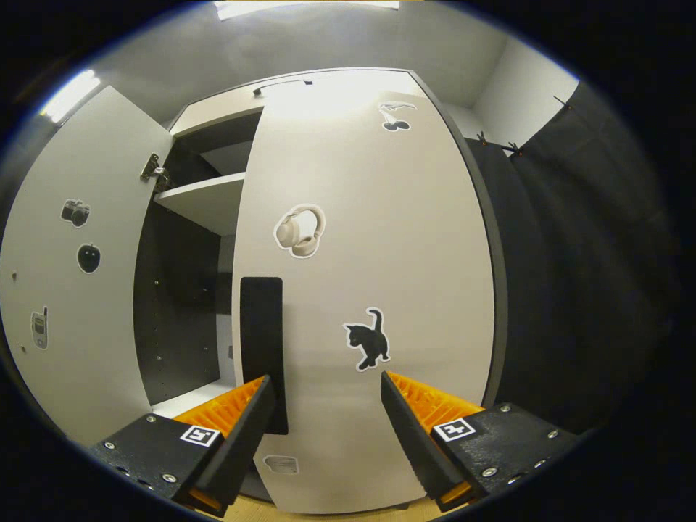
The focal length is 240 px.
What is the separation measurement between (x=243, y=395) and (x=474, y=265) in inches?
8.97

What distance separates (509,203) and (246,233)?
0.919 m

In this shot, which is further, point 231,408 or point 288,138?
point 288,138

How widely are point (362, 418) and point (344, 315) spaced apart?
0.117 meters

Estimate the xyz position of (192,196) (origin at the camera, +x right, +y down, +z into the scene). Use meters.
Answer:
(-0.261, -0.130, 0.316)

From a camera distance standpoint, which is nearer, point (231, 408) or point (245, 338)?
point (231, 408)

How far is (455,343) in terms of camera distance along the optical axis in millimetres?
187

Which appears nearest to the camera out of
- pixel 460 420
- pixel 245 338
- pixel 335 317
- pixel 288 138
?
pixel 460 420

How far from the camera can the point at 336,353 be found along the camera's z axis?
0.184 metres

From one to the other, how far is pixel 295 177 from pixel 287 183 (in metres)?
0.011

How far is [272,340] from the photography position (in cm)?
15.8

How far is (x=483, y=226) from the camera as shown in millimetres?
215

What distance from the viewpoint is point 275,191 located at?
8.73 inches

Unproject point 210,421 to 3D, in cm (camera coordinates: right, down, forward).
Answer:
(-6.3, 8.9, 7.0)

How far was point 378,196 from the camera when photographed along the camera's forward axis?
220mm

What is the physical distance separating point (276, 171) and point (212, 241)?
39.1 cm

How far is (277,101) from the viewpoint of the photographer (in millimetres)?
275

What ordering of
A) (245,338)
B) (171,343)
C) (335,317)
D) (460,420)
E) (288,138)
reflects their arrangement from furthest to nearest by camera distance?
(171,343) → (288,138) → (335,317) → (245,338) → (460,420)

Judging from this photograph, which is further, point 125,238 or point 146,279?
point 146,279

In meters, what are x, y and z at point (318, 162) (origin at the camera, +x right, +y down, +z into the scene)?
(-0.030, -0.124, 0.231)

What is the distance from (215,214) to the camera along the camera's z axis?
0.411m

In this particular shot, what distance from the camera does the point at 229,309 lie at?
52.0 cm

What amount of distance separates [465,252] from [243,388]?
0.226 meters
